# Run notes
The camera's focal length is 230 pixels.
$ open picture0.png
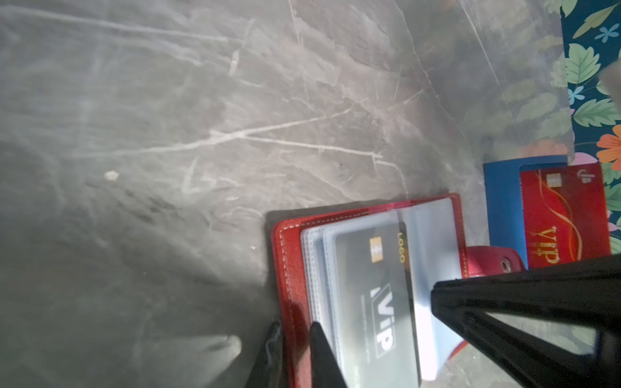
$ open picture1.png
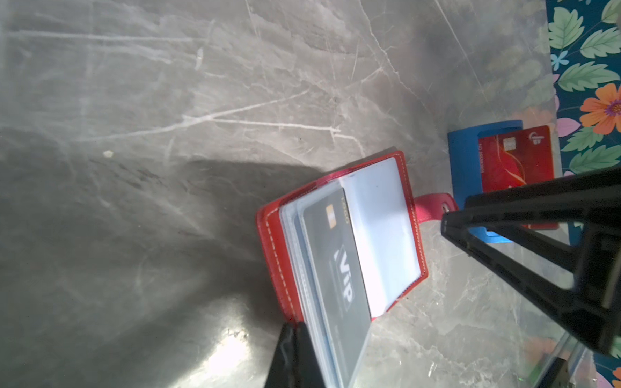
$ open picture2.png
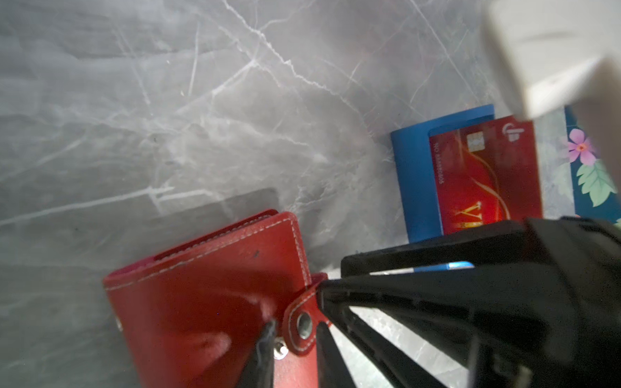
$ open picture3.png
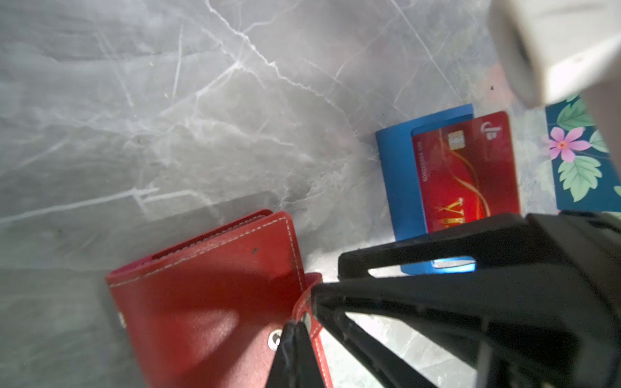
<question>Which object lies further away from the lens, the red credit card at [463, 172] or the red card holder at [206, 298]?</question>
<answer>The red credit card sits farther back.</answer>
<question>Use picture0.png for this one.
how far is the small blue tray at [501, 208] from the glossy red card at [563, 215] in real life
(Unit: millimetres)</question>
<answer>It's about 43 millimeters.</answer>
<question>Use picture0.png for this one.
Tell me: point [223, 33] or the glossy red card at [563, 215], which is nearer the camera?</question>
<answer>Point [223, 33] is the nearer one.</answer>
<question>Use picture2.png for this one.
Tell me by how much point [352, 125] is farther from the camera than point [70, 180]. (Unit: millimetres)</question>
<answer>72 millimeters farther.</answer>
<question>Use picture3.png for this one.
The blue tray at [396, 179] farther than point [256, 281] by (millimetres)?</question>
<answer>It's 72 millimeters farther away.</answer>
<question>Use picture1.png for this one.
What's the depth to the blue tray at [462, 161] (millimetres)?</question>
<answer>It's about 238 millimeters away.</answer>
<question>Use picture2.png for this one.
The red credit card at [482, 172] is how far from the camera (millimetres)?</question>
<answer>Its depth is about 155 millimeters.</answer>
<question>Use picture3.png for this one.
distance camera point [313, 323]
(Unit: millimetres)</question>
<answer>Its depth is about 113 millimeters.</answer>
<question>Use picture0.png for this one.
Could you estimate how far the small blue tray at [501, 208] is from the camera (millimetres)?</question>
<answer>Approximately 214 millimeters.</answer>
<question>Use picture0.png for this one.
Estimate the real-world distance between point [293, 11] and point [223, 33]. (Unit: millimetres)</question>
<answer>I'd say 38 millimeters.</answer>
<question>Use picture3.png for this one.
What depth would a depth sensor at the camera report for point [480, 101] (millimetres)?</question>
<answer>Around 274 millimeters.</answer>
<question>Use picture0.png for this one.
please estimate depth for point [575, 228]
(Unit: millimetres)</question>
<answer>I'd estimate 197 millimeters.</answer>
